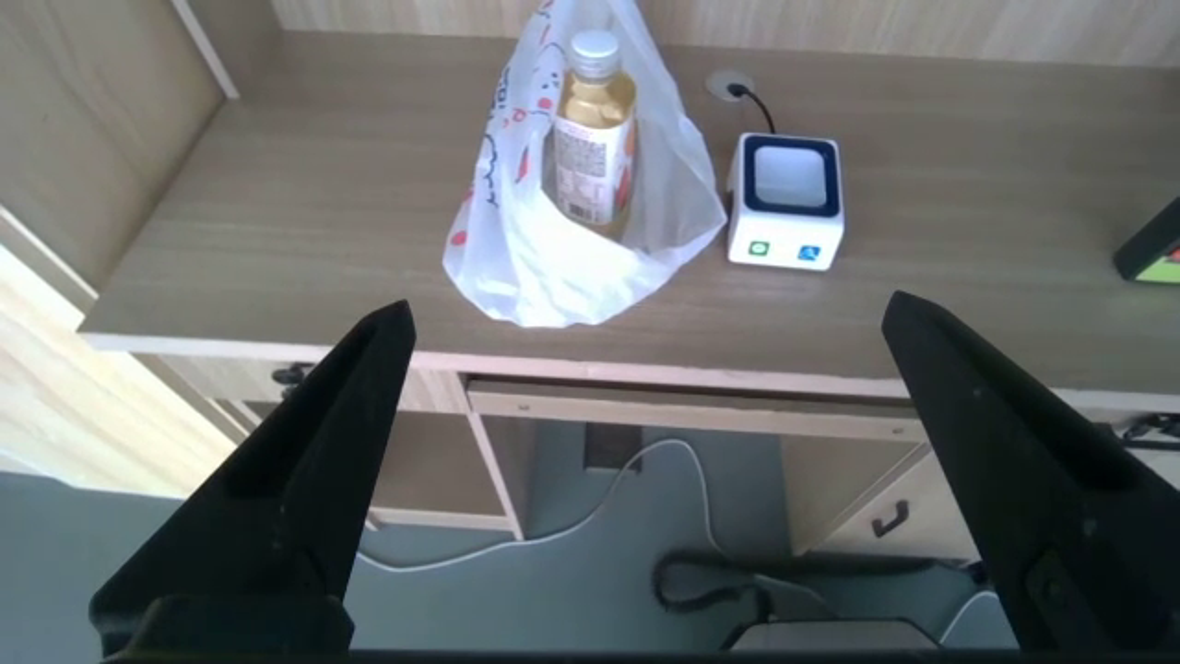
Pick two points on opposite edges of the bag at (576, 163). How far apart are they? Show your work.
Real span ~ 21.9 cm
Edges: (485, 134), (723, 211)
Span in pixels = sqrt((723 - 485)**2 + (211 - 134)**2) = 250 px
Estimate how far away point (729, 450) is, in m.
1.23
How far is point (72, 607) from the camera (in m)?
1.10
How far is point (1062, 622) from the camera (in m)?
0.08
